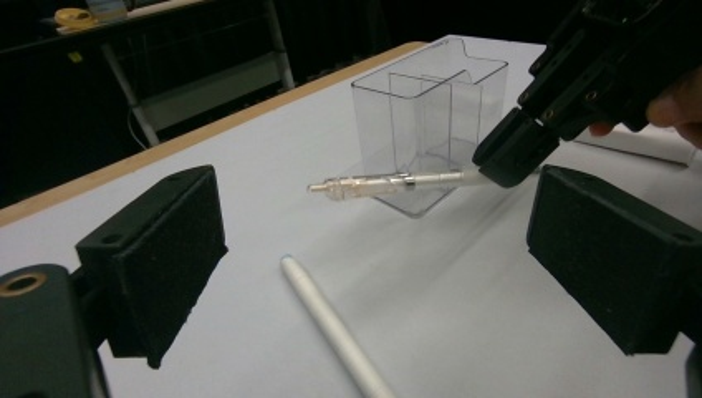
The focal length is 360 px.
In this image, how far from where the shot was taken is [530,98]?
221 millimetres

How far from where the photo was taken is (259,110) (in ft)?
1.900

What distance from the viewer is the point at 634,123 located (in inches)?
7.04

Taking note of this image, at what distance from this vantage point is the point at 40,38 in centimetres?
91.4

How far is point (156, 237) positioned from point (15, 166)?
211.7cm

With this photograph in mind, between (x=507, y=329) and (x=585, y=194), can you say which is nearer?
(x=585, y=194)

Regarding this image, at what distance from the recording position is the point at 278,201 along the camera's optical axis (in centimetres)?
34.0

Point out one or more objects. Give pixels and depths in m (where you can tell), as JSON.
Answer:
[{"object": "clear divided organiser", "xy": [431, 116]}, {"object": "pen", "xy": [389, 179], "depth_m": 0.231}]

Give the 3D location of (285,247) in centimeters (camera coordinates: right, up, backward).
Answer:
(-5.2, -3.9, -28.8)

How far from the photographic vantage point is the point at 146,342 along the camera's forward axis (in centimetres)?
6.9

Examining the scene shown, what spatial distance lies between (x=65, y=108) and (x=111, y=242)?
78.99 inches

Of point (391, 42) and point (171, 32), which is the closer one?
point (391, 42)

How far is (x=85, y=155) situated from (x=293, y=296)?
193.5cm

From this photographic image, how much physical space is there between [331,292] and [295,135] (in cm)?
25.4

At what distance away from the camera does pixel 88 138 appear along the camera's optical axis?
168.3cm

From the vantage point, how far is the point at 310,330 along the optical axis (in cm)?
22.4

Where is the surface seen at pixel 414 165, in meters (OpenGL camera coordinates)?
(0.047, 0.025, -0.265)

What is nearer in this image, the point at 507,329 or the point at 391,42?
the point at 507,329
